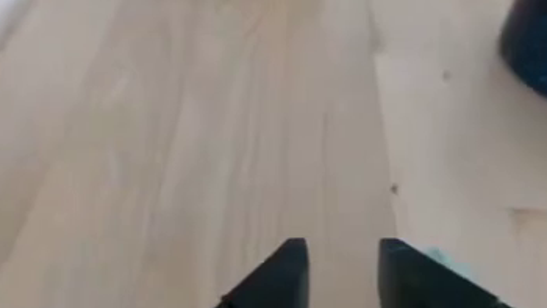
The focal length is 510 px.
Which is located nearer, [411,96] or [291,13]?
[411,96]

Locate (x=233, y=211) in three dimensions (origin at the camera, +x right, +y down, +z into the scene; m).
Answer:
(-0.015, 0.022, 0.194)

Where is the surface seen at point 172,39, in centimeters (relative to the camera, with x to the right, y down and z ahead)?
(-5.2, -5.9, 26.6)

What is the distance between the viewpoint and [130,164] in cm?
20.8

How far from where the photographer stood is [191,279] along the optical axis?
6.87 inches

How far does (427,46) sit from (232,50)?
0.105 meters

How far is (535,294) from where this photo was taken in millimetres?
175

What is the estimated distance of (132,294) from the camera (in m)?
0.170

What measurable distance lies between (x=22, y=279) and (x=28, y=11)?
0.165 metres

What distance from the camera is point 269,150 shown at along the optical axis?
0.710 ft

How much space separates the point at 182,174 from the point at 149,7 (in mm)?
124

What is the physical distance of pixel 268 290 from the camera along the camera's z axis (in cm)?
7.8

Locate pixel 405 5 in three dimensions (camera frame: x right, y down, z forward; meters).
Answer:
(0.078, -0.088, 0.300)

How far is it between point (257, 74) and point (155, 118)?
0.182ft

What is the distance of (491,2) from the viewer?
0.307m

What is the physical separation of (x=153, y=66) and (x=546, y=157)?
188 millimetres

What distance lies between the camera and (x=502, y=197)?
20.4 centimetres

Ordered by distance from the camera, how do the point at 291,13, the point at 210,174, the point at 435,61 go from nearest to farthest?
the point at 210,174 → the point at 435,61 → the point at 291,13

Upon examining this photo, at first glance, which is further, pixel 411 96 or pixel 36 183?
pixel 411 96

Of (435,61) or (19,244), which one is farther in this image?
(435,61)

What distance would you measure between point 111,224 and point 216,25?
0.133 meters

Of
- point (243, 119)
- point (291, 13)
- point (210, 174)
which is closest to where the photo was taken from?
point (210, 174)

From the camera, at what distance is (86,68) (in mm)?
248
